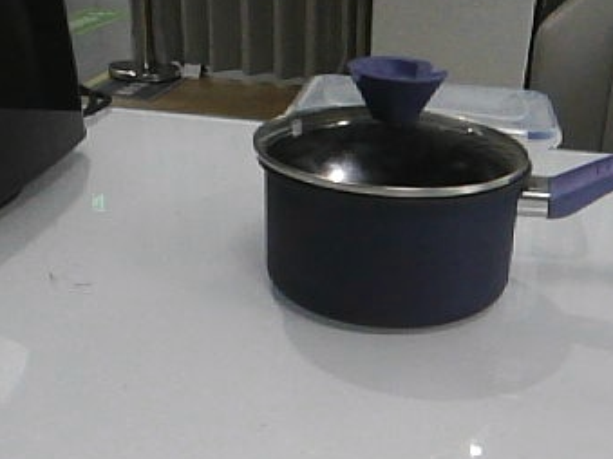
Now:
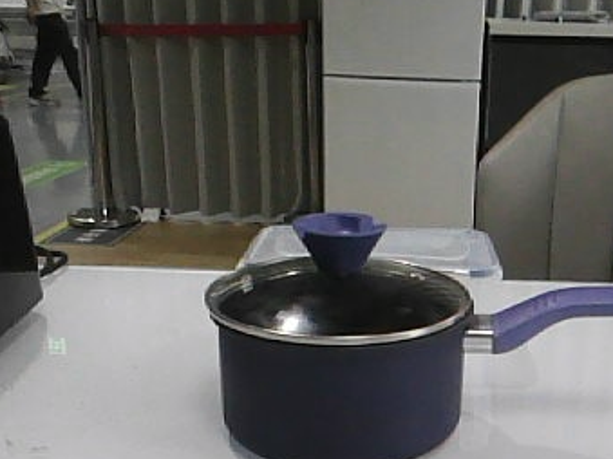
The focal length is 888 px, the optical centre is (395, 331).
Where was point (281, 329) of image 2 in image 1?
[330, 177]
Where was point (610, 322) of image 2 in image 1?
out of view
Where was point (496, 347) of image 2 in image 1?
[551, 211]
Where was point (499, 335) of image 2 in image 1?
[556, 198]
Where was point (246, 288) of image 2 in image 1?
[296, 132]
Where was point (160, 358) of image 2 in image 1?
[203, 206]
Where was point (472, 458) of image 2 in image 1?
[518, 324]
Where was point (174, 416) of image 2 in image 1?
[217, 263]
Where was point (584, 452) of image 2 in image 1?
out of view
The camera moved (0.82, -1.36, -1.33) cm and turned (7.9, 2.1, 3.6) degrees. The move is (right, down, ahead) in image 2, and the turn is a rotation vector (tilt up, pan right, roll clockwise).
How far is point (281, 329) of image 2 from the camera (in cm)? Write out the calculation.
In image 1: (330, 177)
Lens distortion: small
Corrected for the turn = (330, 177) rotated by (-7.9, -2.1, -3.6) degrees = (293, 306)
Disparity in y = 306 − 329 = -23 px
Pixels from centre = 306 − 331 = -25 px
Depth = (focal length × move down − pixels from centre × move ahead) ÷ disparity = (888 × (-1.36) − (-25) × (-1.33)) ÷ (-23) = (-1207.68 − 33.25) ÷ (-23) = -1240.93 ÷ (-23) = 54.0 cm
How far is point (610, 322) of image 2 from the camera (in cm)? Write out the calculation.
In image 1: out of view, so can't triangulate
Depth by eye ≈ 82.6 cm
